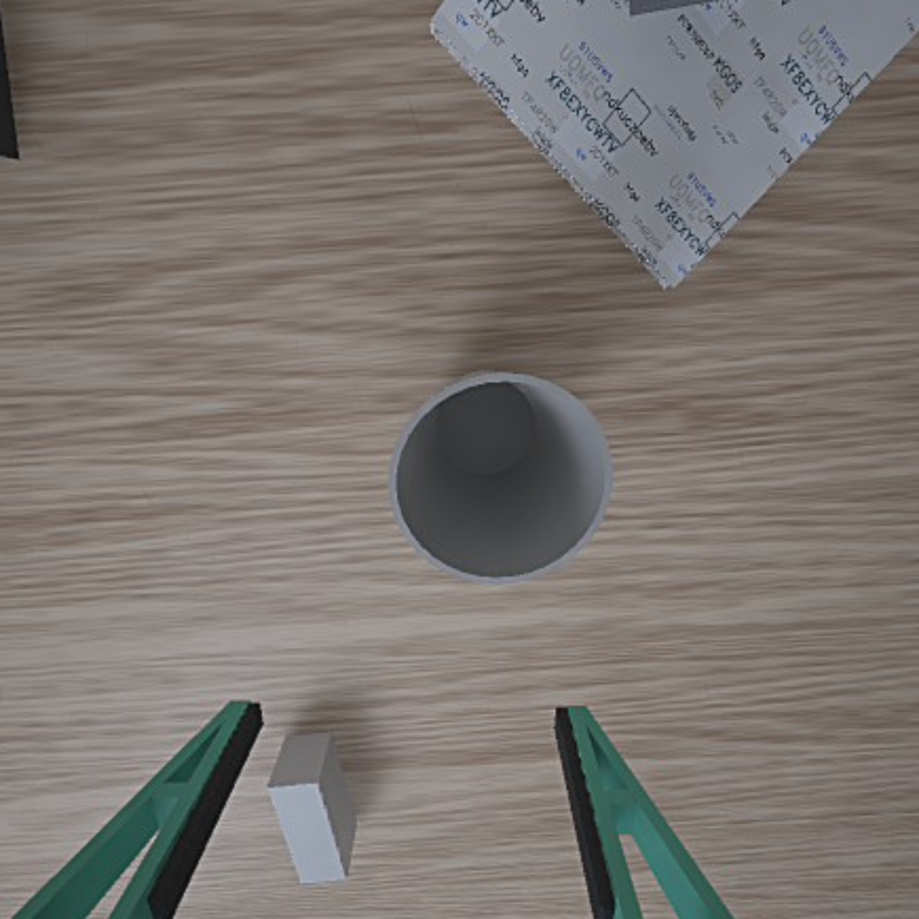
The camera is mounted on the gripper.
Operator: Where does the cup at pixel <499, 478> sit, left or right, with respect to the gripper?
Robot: right
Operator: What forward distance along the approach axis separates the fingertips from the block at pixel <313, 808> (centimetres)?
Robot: 15.0
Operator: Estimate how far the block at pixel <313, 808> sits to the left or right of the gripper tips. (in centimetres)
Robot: left 8.5
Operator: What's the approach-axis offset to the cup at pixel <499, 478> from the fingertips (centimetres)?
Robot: 18.0
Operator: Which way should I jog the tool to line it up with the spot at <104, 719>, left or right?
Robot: left
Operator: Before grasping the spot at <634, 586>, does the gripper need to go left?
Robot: No.
